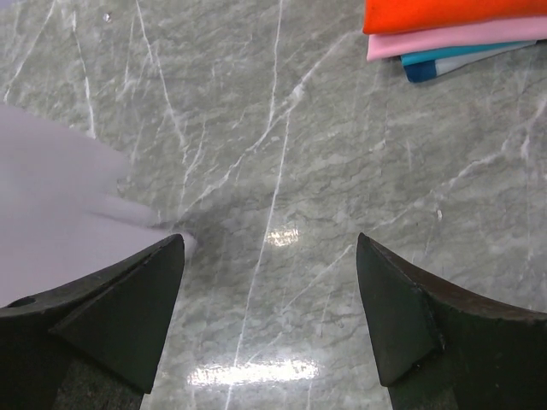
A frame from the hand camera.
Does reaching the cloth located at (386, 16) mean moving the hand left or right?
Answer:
Right!
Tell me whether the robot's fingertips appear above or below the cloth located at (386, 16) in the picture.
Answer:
Below.
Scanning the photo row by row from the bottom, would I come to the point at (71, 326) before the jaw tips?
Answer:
Yes.
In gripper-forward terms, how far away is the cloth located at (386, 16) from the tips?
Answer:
Roughly 0.197 metres.
